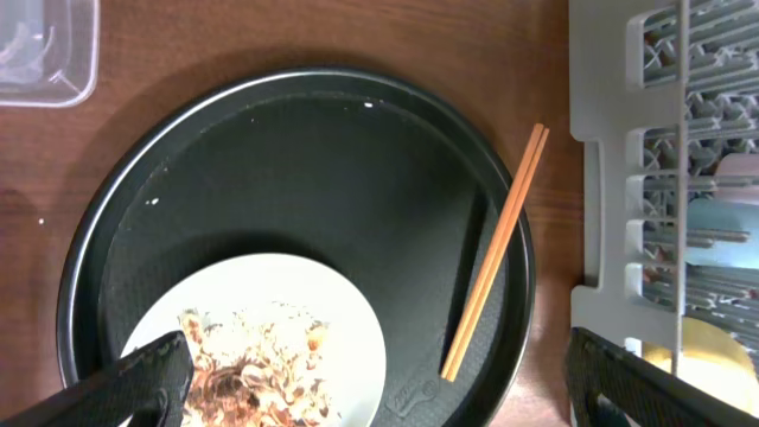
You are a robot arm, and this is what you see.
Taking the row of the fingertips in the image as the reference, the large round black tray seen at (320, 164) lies above it.
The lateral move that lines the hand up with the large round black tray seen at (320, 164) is 0.05 m to the left.
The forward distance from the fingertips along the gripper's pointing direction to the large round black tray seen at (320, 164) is 0.21 m.
